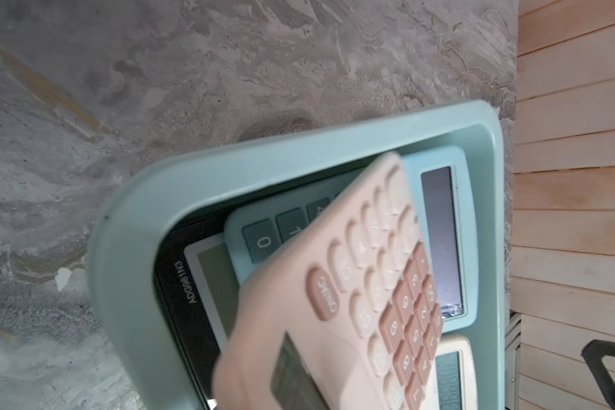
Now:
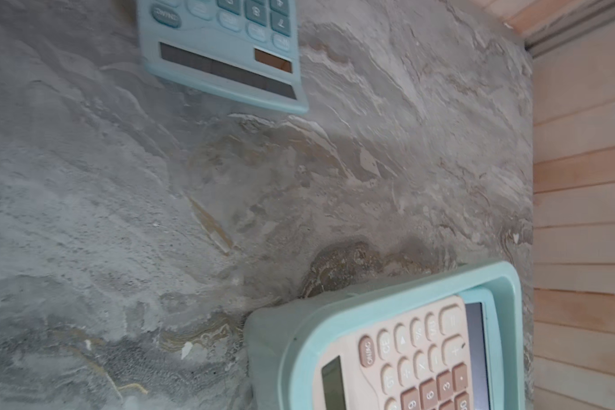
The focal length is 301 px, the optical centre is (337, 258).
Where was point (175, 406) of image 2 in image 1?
[68, 349]
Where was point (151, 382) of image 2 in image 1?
[18, 324]
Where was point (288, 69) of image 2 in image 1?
out of view
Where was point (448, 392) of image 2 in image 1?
[417, 286]
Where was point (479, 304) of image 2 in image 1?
[447, 169]
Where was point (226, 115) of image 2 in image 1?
out of view
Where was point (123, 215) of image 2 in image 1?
out of view
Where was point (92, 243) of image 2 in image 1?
out of view
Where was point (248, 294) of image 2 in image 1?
hidden
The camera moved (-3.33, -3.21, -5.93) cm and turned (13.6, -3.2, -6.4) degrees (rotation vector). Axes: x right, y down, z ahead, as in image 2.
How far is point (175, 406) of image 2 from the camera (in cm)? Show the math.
Match in image 1: (68, 349)
Lens distortion: small, but non-square pixels can throw off triangulation
Depth ≈ 23.5 cm
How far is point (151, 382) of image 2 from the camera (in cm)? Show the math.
Match in image 1: (18, 324)
Lens distortion: small, but non-square pixels can throw off triangulation
Depth ≈ 22.5 cm
